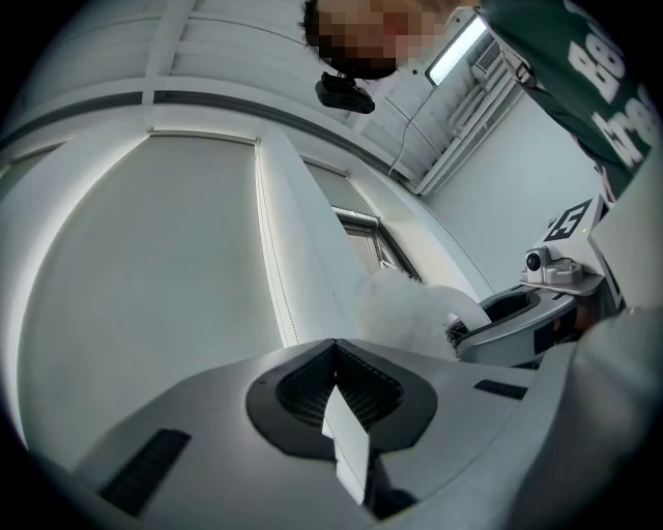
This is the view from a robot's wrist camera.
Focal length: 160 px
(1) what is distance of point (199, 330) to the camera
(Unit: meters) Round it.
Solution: 0.24 m
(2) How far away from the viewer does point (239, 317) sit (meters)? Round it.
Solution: 0.30 m
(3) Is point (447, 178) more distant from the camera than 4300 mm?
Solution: no
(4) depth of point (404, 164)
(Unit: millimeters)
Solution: 1792 mm
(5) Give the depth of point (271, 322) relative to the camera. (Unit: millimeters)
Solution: 324 mm
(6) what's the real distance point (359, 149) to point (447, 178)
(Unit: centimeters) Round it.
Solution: 144 cm
